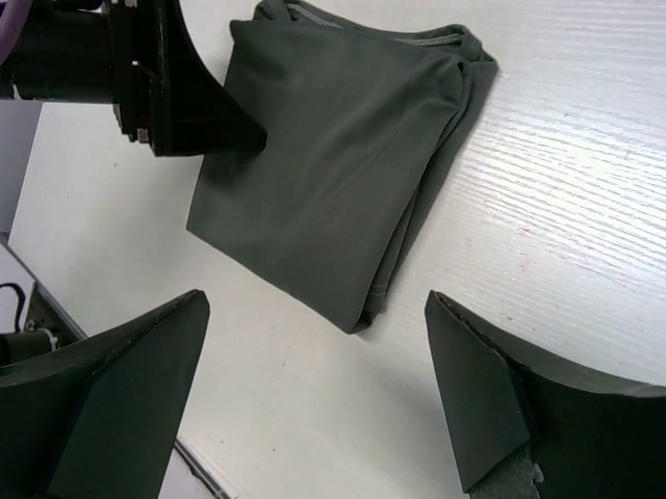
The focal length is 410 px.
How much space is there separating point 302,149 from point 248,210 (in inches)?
2.67

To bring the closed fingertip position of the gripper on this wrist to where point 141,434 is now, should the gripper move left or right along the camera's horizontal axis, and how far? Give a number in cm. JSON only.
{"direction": "left", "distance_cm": 4.0}

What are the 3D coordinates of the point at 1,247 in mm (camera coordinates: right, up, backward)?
(-528, 12, -641)

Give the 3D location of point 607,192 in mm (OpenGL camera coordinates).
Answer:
(145, 33, -214)

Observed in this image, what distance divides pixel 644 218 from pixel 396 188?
0.427 ft

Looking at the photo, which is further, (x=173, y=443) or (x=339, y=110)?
(x=339, y=110)

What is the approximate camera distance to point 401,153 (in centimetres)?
25.1

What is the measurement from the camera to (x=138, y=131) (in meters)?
0.269

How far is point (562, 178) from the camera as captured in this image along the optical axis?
8.88 inches

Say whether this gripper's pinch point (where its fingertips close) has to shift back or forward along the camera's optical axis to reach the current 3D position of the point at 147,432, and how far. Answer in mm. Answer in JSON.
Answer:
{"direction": "back", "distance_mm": 48}

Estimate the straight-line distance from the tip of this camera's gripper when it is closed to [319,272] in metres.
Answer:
0.146

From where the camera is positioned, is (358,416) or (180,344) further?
(358,416)

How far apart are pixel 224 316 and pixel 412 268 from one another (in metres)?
0.183

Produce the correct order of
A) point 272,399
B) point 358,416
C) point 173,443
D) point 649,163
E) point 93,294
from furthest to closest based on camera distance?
point 93,294 > point 272,399 > point 358,416 > point 649,163 > point 173,443

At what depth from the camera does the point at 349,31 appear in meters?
0.290

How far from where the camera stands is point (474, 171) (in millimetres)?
253

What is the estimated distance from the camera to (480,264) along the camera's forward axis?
24.7 cm

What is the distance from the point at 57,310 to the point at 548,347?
57.6cm

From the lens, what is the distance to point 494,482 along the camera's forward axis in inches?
3.50

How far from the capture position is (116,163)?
48.4cm

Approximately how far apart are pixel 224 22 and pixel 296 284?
274 mm

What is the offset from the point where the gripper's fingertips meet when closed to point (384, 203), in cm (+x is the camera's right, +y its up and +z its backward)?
(3.9, 5.0, -11.1)

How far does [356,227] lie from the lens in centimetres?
27.8

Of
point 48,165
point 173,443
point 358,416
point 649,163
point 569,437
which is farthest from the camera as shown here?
point 48,165

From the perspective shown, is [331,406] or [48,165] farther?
[48,165]

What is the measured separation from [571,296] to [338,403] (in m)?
0.170

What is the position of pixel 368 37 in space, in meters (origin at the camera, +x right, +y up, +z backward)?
(0.024, 0.150, -0.279)
